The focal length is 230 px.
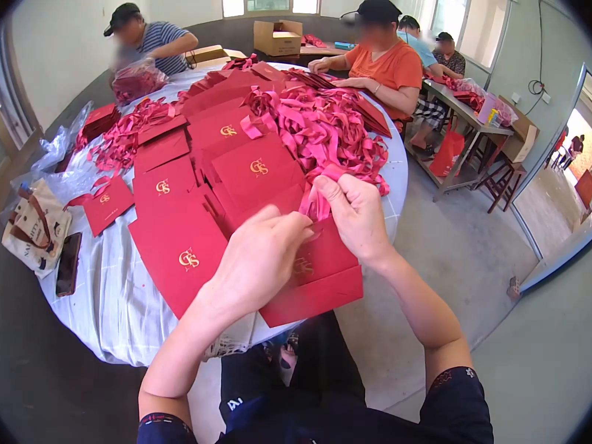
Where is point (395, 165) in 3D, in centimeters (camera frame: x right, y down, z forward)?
(26.0, -14.7, 54.2)

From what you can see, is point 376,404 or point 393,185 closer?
point 393,185

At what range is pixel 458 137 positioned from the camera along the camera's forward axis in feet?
4.506

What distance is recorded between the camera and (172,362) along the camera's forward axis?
192 mm

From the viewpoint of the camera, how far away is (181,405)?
0.216m

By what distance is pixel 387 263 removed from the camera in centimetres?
22.6

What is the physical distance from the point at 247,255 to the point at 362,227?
114 mm

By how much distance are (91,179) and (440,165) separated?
201.2 cm

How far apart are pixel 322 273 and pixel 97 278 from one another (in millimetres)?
434

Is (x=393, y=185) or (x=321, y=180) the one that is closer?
(x=321, y=180)

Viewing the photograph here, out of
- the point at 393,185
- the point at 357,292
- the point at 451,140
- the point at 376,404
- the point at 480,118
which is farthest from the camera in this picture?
the point at 451,140

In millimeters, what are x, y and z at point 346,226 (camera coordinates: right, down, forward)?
(51, 5, 226)

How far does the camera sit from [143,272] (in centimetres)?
35.1

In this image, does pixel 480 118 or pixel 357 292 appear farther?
pixel 480 118

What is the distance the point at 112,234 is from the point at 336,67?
1.205 metres

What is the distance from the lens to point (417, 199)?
5.497 ft

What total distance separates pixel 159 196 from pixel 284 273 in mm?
327

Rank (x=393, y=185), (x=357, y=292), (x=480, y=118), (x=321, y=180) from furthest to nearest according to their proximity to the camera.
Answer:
(x=480, y=118) > (x=393, y=185) > (x=357, y=292) > (x=321, y=180)

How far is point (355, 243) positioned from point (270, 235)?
88 millimetres

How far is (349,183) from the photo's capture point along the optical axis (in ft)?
0.767

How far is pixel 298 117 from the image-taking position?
436 millimetres

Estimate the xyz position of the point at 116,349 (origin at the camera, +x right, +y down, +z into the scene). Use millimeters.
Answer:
(-307, 218, 253)

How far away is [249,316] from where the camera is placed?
30.8 centimetres
